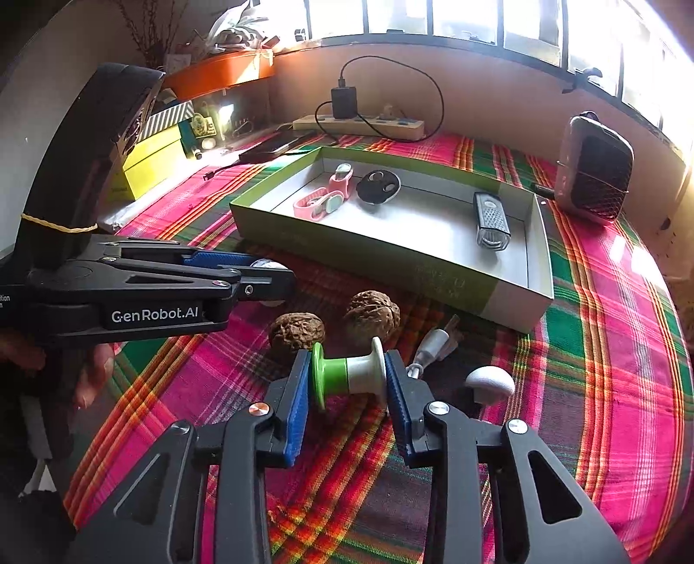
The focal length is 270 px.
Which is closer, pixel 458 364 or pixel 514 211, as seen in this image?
pixel 458 364

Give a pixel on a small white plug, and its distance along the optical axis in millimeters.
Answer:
(433, 342), 130 millimeters

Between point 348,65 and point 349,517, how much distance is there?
0.69 m

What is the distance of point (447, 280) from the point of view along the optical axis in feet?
0.48

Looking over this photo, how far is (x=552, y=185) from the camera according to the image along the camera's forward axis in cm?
30.5

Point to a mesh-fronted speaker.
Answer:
(597, 173)

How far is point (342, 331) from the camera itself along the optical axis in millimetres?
156

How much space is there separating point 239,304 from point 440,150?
1.245 feet

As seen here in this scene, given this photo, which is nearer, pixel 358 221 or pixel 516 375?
pixel 516 375

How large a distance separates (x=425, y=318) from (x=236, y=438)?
127 millimetres

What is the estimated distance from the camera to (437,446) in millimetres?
64

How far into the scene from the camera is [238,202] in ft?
0.67

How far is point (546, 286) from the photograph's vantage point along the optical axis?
0.428 ft

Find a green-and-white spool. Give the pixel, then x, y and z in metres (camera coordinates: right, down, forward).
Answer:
(349, 374), at (0.002, 0.036, 0.111)

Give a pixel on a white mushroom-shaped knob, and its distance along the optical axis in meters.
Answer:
(489,380), 0.106 meters

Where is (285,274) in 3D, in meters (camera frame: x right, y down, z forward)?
(-0.035, -0.010, 0.153)

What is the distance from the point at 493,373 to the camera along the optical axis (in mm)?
108

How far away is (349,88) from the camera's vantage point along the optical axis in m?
0.40

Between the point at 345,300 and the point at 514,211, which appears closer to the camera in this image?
the point at 345,300

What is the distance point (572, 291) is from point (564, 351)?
66 millimetres

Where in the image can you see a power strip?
[360,126]

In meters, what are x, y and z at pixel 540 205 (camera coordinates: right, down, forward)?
(0.244, -0.107, 0.255)
